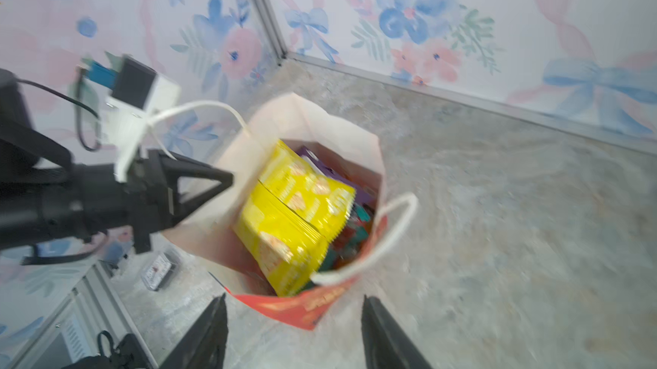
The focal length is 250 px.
the handle located at (330, 278) lateral side = right
closer object to fingertips the yellow plastic packet located at (295, 210) vs the paper bag located at (290, 120) = the yellow plastic packet
the handle located at (330, 278) camera distance = 23.2 cm
